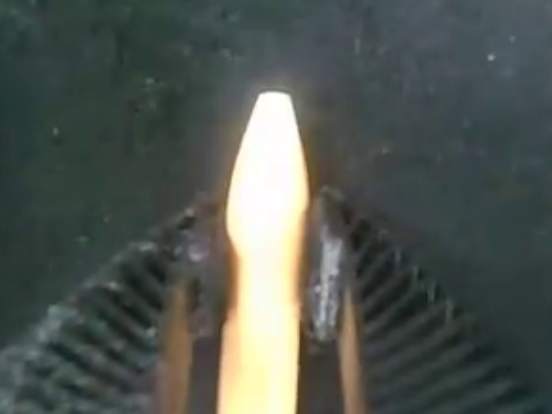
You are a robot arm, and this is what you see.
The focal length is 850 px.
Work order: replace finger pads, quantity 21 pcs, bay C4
[request] Compute the norm of the vector from the point seen at (257,388) to the point at (343,164).
[reply] 3.6cm
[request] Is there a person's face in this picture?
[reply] No, there isn't.
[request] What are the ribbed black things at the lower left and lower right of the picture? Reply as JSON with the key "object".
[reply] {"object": "gripper fingers"}
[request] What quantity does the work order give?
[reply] 21 pcs
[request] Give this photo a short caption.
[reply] Bright tapered object against a dark surface
[request] what is distance of the point seen at (257,388) to the camera
[reply] 13.4cm
[request] Can you tell if the point at (106,384) is closer to the camera than the point at (170,32)? (yes/no)
[reply] yes
